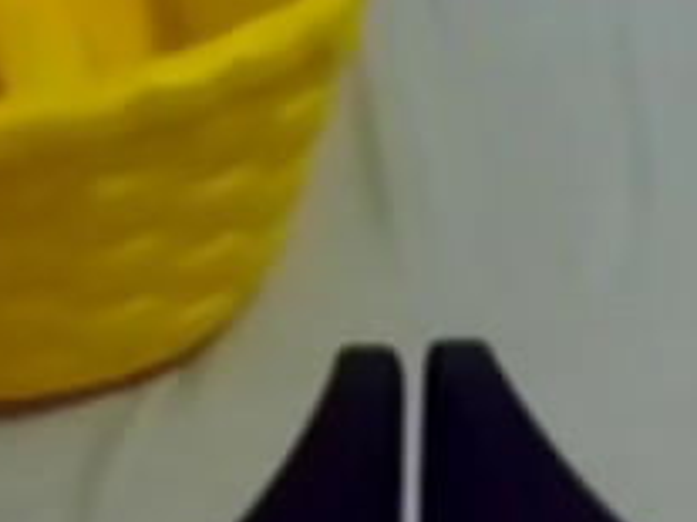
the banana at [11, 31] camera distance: 44.4 centimeters
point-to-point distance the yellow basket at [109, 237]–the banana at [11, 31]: 17.3 centimeters
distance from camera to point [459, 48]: 48.8 centimeters
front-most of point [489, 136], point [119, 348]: point [119, 348]
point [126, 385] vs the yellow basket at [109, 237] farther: point [126, 385]
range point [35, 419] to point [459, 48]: 22.2 centimeters
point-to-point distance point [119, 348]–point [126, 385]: 3.4 centimeters
